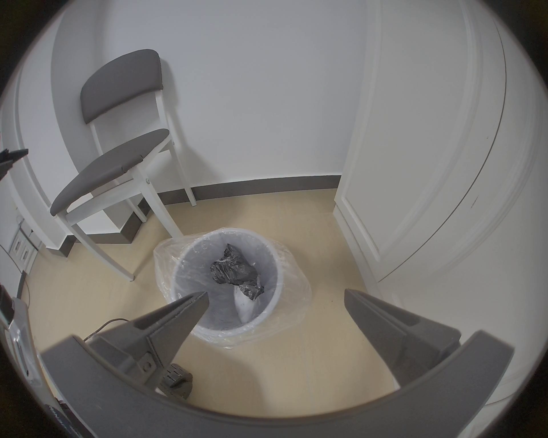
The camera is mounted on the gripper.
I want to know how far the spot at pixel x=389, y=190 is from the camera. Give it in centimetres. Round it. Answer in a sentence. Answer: The spot at pixel x=389, y=190 lies at roughly 32 cm from the camera.
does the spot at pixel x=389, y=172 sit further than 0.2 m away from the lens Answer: Yes
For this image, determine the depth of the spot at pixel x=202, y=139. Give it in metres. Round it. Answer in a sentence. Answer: In this image, the depth of the spot at pixel x=202, y=139 is roughly 0.57 m.
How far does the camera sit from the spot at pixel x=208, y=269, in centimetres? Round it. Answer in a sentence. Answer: From where the picture was taken, the spot at pixel x=208, y=269 is about 34 cm away.
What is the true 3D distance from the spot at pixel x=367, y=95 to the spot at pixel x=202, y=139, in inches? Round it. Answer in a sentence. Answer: The straight-line distance between the spot at pixel x=367, y=95 and the spot at pixel x=202, y=139 is 26 in.
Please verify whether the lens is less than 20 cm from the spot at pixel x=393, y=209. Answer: No
